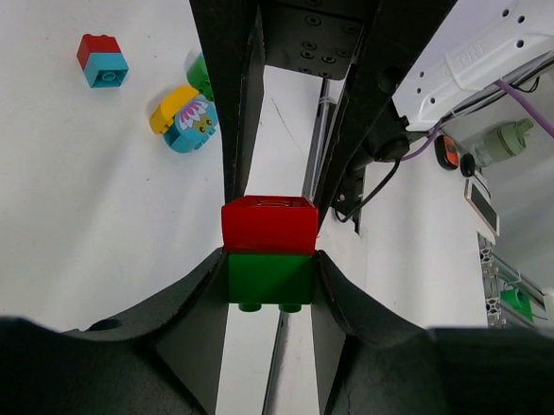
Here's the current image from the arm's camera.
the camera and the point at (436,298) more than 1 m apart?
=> no
